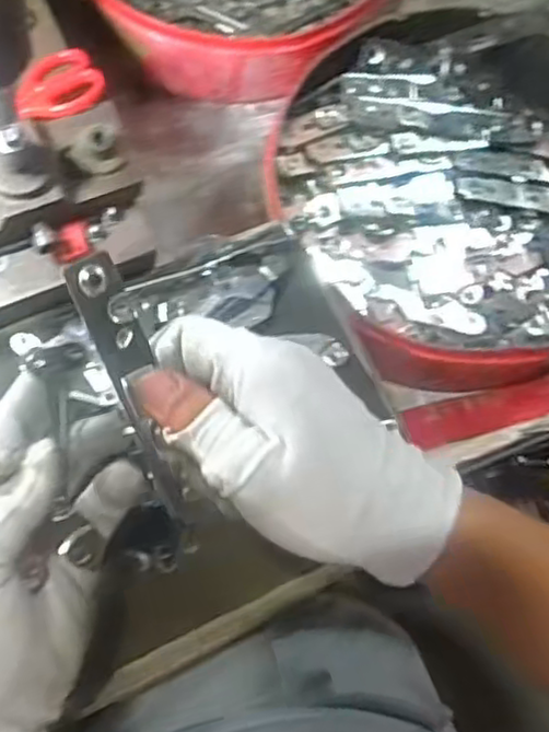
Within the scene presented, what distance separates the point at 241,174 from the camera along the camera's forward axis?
20.50 inches

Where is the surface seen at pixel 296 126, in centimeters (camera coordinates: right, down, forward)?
(1.0, -15.9, 50.7)

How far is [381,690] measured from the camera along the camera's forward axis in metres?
0.520

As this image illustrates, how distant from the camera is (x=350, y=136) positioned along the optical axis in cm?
51.2

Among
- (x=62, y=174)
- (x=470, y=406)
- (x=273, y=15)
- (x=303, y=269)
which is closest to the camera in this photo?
(x=62, y=174)

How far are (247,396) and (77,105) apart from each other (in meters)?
0.207

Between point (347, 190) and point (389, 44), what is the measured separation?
0.101m

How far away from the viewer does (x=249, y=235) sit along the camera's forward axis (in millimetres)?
424

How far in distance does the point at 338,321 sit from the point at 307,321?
1.7cm

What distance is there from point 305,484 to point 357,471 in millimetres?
22

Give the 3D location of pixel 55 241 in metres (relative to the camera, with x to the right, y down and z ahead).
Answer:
(-0.114, -0.064, 0.364)

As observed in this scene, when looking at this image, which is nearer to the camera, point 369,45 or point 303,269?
point 303,269

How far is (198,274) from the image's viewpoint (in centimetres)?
41.3

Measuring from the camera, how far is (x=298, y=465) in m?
0.261

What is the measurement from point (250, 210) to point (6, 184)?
0.198 metres

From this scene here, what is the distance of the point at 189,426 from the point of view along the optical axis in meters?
0.267

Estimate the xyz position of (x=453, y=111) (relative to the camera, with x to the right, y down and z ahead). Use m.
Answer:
(0.113, -0.170, 0.530)

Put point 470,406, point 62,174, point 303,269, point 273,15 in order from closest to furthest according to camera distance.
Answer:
point 62,174, point 303,269, point 470,406, point 273,15

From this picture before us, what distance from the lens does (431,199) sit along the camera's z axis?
52.6cm

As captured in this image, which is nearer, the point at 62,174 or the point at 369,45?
the point at 62,174

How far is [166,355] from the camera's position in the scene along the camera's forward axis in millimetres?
281

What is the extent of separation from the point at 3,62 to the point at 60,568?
196mm
